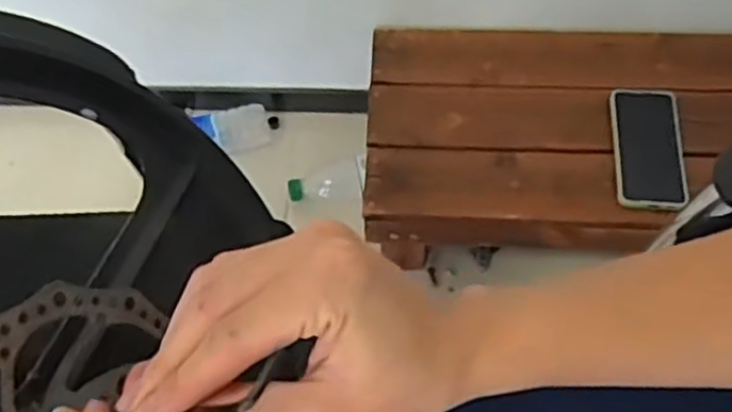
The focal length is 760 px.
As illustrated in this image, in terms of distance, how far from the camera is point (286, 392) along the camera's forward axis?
0.898 feet

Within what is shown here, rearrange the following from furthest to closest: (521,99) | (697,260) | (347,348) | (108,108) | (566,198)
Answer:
(521,99) → (566,198) → (108,108) → (697,260) → (347,348)

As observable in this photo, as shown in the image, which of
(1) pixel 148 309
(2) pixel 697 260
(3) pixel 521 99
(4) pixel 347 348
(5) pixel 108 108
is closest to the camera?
(4) pixel 347 348

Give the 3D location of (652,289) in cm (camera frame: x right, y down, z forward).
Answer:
(11.6, 3.4, 30.9)

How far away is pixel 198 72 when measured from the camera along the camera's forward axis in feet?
3.77

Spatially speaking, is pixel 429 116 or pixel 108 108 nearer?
pixel 108 108

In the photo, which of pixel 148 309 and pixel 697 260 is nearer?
pixel 697 260

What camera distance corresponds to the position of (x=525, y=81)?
0.99m

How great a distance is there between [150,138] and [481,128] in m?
0.57

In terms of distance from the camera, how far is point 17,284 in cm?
60.1

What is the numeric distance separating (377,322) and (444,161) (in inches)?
26.78

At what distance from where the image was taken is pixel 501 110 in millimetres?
966

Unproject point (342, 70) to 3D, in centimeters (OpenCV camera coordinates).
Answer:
(-3.6, -20.7, 116.1)

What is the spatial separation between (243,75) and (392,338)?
94.2 cm

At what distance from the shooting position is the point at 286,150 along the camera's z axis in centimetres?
115.0

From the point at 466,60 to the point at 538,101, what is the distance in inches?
4.48

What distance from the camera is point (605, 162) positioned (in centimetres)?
91.2

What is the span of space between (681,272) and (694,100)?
69.6cm

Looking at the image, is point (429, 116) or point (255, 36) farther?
point (255, 36)

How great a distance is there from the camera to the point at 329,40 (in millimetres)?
1127

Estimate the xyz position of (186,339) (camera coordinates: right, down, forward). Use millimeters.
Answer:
(-63, 47, 270)

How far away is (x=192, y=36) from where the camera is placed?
110.7 centimetres

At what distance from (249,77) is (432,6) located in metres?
0.30
